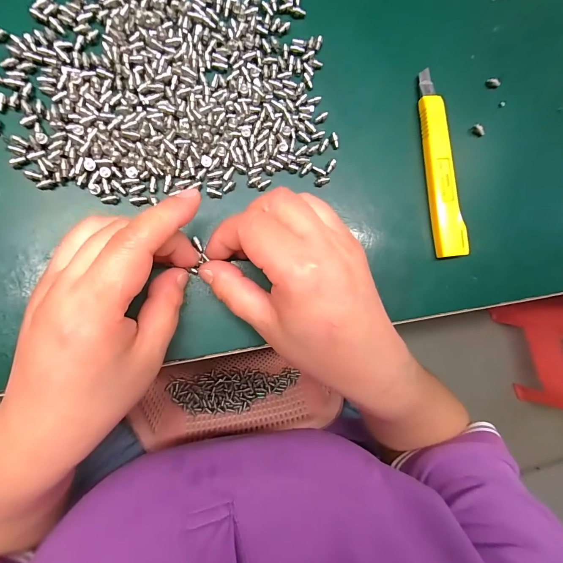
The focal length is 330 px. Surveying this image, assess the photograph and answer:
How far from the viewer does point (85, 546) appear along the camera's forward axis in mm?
182

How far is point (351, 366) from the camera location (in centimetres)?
17.9

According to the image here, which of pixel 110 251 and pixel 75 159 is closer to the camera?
pixel 110 251

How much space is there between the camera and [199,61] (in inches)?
8.28

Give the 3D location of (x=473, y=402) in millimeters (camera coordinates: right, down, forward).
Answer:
(755, 476, 1290)

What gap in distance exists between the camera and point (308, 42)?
0.731 ft

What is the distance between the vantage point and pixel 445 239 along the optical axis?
0.229m

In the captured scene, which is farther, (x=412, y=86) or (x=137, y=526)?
(x=412, y=86)

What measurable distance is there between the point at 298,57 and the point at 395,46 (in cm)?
7.3

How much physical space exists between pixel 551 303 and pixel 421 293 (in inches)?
36.16

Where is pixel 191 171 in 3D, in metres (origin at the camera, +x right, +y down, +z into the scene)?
(-0.056, -0.068, 0.203)

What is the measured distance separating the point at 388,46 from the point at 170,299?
232mm

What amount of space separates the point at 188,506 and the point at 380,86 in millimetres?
309

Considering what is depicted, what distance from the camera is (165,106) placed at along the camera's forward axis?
203 mm

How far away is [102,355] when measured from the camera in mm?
143

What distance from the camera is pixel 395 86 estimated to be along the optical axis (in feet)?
0.776

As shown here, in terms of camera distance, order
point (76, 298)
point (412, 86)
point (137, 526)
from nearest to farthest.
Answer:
point (76, 298) < point (137, 526) < point (412, 86)

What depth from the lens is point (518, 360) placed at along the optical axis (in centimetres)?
104.9

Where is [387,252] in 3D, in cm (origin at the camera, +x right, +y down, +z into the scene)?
(7.4, -2.0, 22.9)

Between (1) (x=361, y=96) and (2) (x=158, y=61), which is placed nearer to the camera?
(2) (x=158, y=61)

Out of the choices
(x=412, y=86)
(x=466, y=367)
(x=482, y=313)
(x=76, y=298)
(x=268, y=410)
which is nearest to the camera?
(x=76, y=298)

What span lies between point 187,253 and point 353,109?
0.509 feet

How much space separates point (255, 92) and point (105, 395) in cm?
19.8
